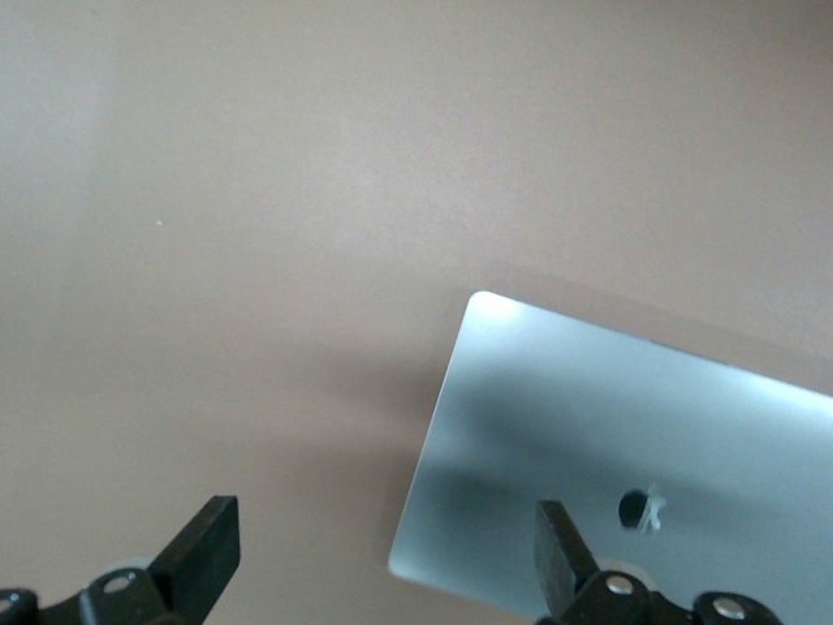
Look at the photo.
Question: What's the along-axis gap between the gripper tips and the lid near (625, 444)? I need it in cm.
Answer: About 18 cm along the axis.

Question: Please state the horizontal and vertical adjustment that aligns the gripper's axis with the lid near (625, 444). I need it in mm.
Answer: Move 150 mm to the right and 39 mm down.

